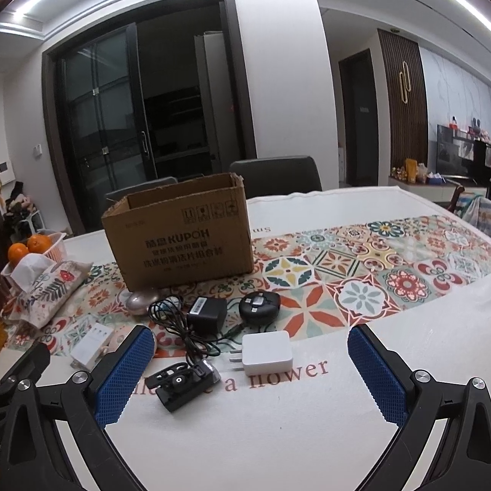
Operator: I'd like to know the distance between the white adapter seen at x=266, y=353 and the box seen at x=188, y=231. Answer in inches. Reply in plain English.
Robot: The vector from the white adapter seen at x=266, y=353 to the box seen at x=188, y=231 has a length of 8.3 in.
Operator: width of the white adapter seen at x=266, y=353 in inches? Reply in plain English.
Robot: For the white adapter seen at x=266, y=353, the width is 2.1 in.
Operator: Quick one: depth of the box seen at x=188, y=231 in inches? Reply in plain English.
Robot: The box seen at x=188, y=231 lies at roughly 13.6 in from the camera.
